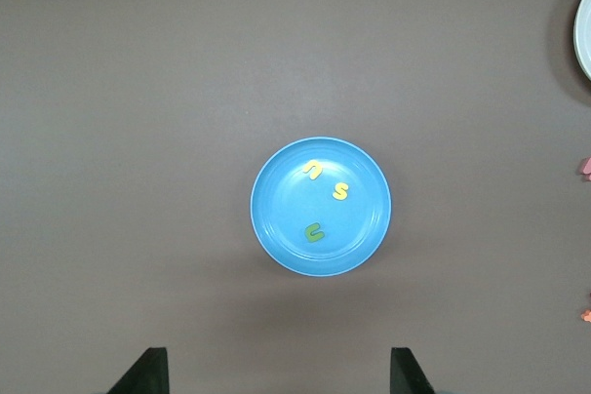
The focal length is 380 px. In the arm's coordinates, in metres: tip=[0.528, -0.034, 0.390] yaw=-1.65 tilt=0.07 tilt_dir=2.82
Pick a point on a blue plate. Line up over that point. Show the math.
Blue plate: at (319, 206)
Spot straight below the gripper: (301, 214)
Error right in the picture ≈ 0.026 m
Error up in the picture ≈ 0.012 m
Picture right, in the arm's axes = (cos(yaw), sin(yaw)) = (cos(-1.65), sin(-1.65)) = (-0.079, -0.997)
Picture up, in the arm's axes = (-sin(yaw), cos(yaw)) = (0.997, -0.079)
Move = error right · picture right + error up · picture up = 0.026 · (-0.079, -0.997) + 0.012 · (0.997, -0.079) = (0.010, -0.027) m
Goal = tip + move = (0.528, -0.034) + (0.010, -0.027) = (0.538, -0.061) m
Length of the move = √(0.010² + (-0.027)²) = 0.029 m
Lined up before moving (within 0.02 m)? 0.029 ≥ 0.02, so no
